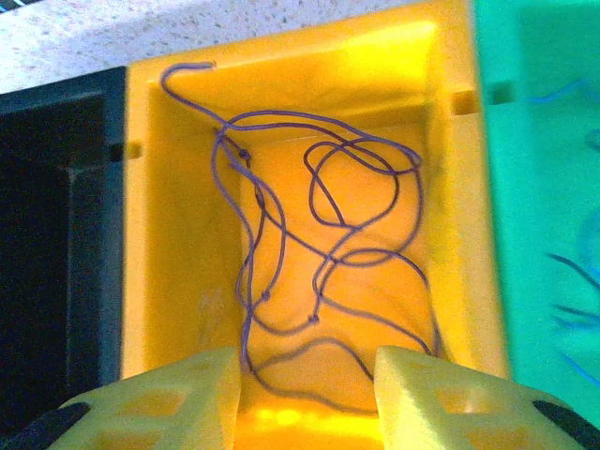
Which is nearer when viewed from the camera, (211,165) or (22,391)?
(211,165)

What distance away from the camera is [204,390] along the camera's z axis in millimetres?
68

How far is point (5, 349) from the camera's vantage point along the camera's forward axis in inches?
7.76

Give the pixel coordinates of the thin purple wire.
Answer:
(358, 228)

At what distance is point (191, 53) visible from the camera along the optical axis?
131 millimetres

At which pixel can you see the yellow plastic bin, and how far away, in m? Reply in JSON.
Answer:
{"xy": [179, 187], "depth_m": 0.148}

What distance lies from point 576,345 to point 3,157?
11.65 inches

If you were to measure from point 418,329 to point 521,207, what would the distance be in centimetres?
9.0

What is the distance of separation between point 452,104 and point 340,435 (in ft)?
0.475

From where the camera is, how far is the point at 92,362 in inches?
8.69

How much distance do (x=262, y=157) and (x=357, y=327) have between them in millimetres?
103

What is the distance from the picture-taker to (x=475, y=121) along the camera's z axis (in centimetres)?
10.4

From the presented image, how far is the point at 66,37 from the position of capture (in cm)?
25.6

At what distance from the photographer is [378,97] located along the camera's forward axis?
0.483ft

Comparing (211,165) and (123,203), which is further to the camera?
(211,165)

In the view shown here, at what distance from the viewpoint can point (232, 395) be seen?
86 millimetres

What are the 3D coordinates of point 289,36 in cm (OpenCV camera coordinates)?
(-0.4, -6.4, 12.2)

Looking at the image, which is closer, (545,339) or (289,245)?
(545,339)

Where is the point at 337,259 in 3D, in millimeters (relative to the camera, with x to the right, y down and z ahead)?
(18, 15, 185)
